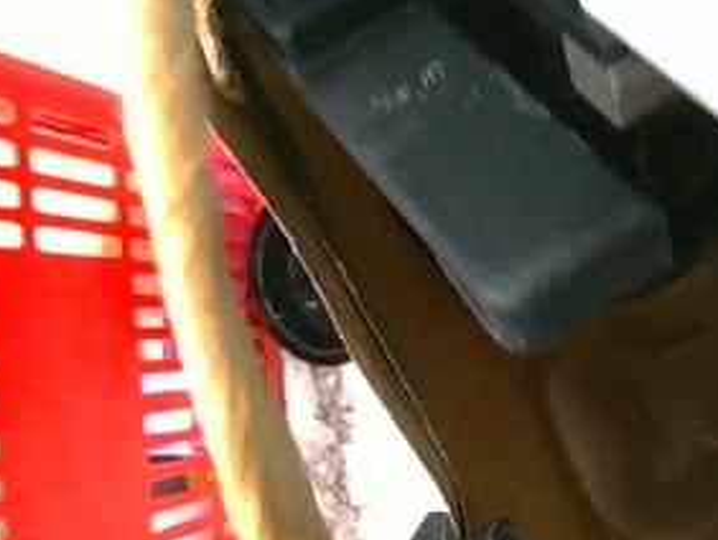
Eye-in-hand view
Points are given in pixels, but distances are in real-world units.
dist point (373, 421) to point (350, 538): 67 mm
point (14, 301) distance from lens: 403 mm
point (373, 421) vs point (14, 52) farther: point (14, 52)
